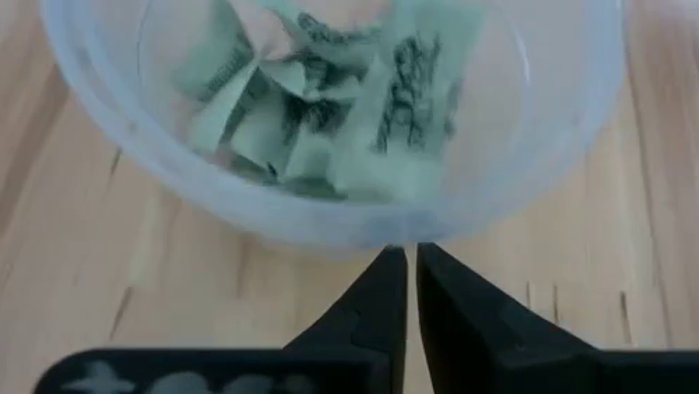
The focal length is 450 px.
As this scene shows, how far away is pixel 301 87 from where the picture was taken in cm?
12.0

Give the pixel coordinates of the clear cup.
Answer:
(398,231)

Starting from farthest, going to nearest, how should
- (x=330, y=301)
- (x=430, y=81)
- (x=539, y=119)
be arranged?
(x=539, y=119)
(x=330, y=301)
(x=430, y=81)

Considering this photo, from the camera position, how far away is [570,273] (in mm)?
153

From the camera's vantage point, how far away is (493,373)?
0.06 metres

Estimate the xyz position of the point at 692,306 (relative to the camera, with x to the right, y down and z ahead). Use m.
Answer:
(0.123, 0.039, 0.154)

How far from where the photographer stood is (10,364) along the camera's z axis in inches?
5.01

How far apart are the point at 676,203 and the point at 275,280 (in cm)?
15.3

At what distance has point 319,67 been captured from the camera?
0.402ft

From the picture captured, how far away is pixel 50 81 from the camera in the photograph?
6.05 inches

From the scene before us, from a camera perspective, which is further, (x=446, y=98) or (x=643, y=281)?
(x=643, y=281)

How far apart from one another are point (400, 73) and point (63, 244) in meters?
0.11

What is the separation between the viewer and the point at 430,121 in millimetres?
115

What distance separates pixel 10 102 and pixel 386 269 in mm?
139

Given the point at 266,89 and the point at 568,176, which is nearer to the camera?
the point at 266,89

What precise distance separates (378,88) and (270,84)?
3.5 cm

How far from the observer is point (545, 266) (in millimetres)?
153

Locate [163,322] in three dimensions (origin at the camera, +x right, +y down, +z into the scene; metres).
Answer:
(-0.054, 0.036, 0.134)
